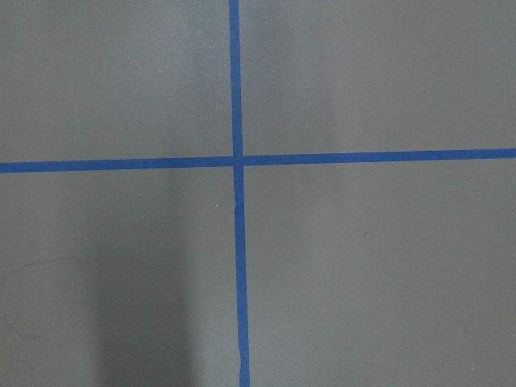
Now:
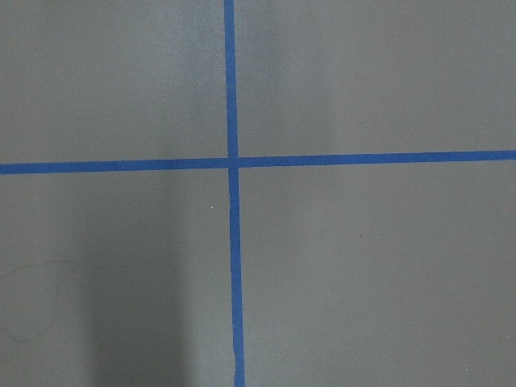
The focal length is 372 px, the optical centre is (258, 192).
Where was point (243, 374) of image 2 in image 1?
[248, 371]
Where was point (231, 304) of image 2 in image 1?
[236, 301]
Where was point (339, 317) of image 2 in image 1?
[344, 315]
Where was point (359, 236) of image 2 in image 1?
[364, 234]
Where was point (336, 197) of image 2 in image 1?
[341, 196]
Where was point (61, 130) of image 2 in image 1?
[68, 128]
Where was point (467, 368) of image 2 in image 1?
[472, 367]
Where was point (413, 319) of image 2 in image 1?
[417, 317]
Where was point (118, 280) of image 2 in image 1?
[124, 277]
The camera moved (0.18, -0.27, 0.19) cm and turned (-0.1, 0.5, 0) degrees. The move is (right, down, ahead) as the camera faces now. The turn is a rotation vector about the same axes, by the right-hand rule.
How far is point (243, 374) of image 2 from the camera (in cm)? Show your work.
In image 1: (248, 371)
Lens distortion: small
Without the rotation = (248, 371) rotated by (0.1, -0.5, 0) degrees = (245, 370)
Parallax in y = 370 - 374 = -4 px, too small to triangulate
Depth by eye ≈ 35.0 cm
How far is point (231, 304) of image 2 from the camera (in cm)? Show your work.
In image 1: (236, 301)
Lens distortion: small
Without the rotation = (236, 301) rotated by (0.1, -0.5, 0) degrees = (233, 300)
Parallax in y = 300 - 304 = -4 px, too small to triangulate
Depth by eye ≈ 35.3 cm
